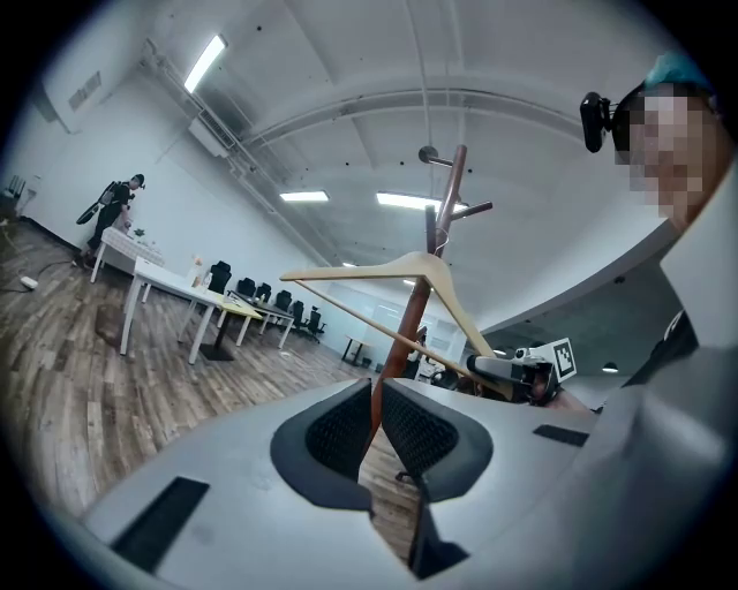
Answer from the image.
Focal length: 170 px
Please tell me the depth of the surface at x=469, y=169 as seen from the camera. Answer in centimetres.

The distance from the camera to the surface at x=469, y=169 is 196.9 centimetres.

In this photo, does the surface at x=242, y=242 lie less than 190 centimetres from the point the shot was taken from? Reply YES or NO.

NO

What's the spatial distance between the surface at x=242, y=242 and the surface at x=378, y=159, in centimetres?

The distance from the surface at x=242, y=242 to the surface at x=378, y=159 is 350.9 centimetres.

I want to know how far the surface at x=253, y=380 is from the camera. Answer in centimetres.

From where the picture was taken, the surface at x=253, y=380 is about 169.2 centimetres away.

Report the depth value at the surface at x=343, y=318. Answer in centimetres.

The z-distance from the camera to the surface at x=343, y=318 is 557.5 centimetres.

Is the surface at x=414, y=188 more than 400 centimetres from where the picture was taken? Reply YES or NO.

NO

